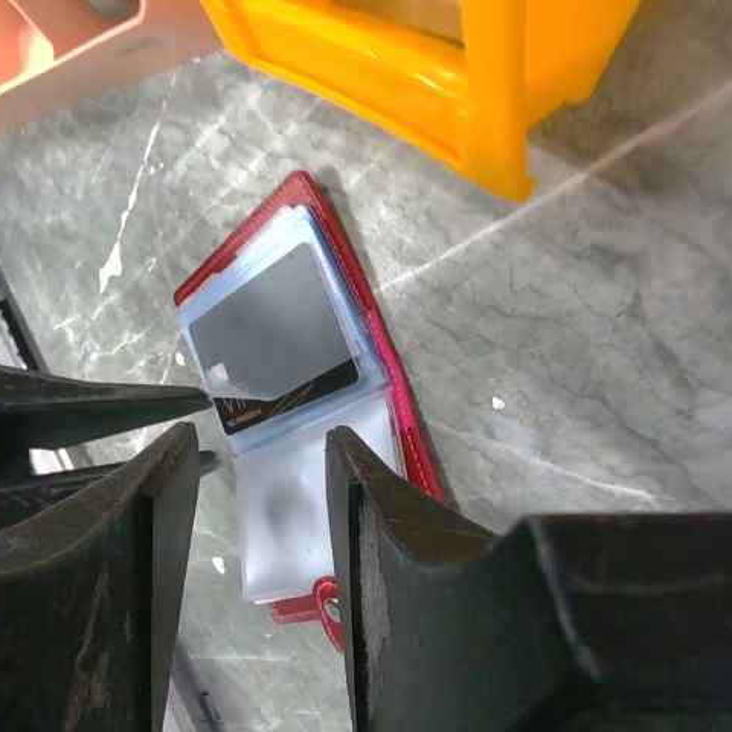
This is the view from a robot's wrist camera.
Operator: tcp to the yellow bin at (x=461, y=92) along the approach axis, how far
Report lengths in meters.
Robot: I'd say 0.046 meters.
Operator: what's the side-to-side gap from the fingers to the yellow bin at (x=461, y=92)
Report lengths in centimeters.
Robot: Around 4.1 centimeters to the right.
